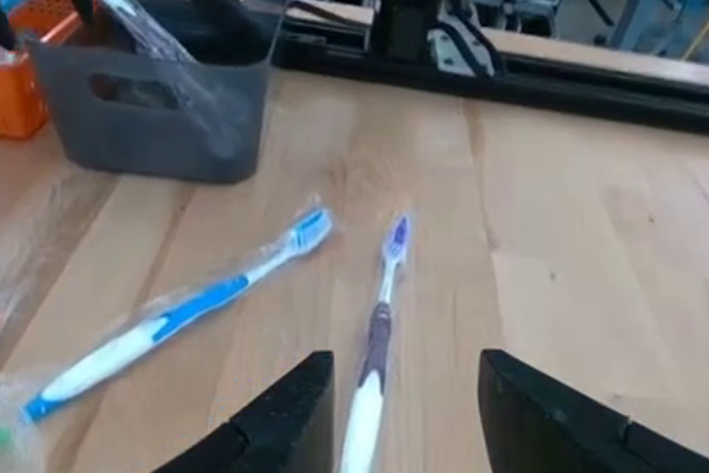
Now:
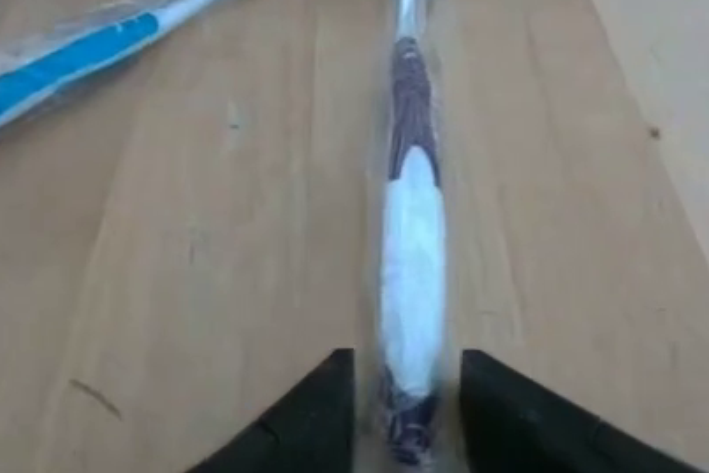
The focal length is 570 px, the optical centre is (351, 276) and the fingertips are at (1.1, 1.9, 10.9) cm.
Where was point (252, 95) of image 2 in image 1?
[295, 326]
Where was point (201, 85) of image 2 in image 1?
[269, 321]
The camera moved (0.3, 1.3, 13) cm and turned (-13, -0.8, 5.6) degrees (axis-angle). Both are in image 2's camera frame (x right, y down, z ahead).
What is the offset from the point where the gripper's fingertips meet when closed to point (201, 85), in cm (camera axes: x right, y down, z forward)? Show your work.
Same point in image 1: (269, 321)
Lens distortion: small
With the camera's turn undone = (269, 321) rotated by (13, 0.8, -5.6) degrees = (275, 199)
Shift in y = 199 − 85 = 114 px
Pixels from centre = 199 − 276 = -77 px
Depth = (focal length × move down − pixels from centre × move ahead) ÷ shift = (570 × 1.3 − (-77) × 13) ÷ 114 = (741 − (-1001)) ÷ 114 = 1742 ÷ 114 = 15.3 cm
Right of the camera = (x − centre x) × depth ÷ focal length = (201 − 351) × 15.3 ÷ 570 = -4.0 cm
Down from the camera = (y − centre y) × depth ÷ focal length = (85 − 276) × 15.3 ÷ 570 = -5.1 cm
From the fingertips = (right, down, depth) − fingertips = (-4.0, -5.1, 15.3) − (1.1, 1.9, 10.9) = (-5.1, -7.0, 4.4) cm
Between the fingers? no
